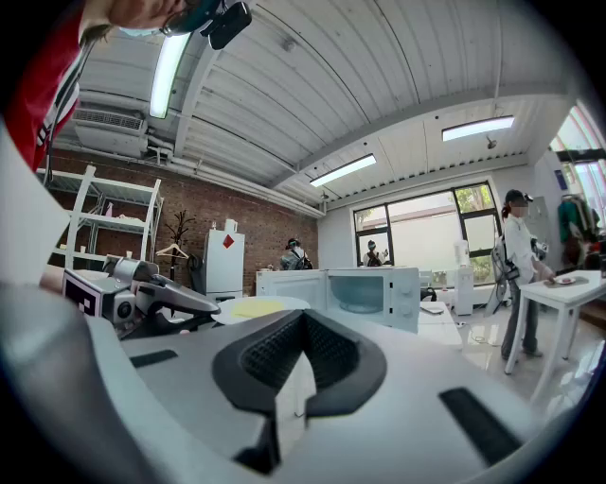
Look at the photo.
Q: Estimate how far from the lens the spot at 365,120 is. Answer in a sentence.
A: In camera coordinates, the spot at 365,120 has a depth of 142.8 centimetres.
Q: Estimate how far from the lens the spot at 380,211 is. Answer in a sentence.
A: In camera coordinates, the spot at 380,211 has a depth of 315.7 centimetres.
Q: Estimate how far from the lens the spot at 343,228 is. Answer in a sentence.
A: In camera coordinates, the spot at 343,228 has a depth of 361.8 centimetres.
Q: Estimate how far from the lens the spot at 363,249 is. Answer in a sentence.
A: In camera coordinates, the spot at 363,249 has a depth of 335.2 centimetres.
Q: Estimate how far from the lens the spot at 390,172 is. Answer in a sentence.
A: In camera coordinates, the spot at 390,172 has a depth of 241.8 centimetres.
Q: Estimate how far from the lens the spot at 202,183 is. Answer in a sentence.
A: In camera coordinates, the spot at 202,183 has a depth of 207.4 centimetres.
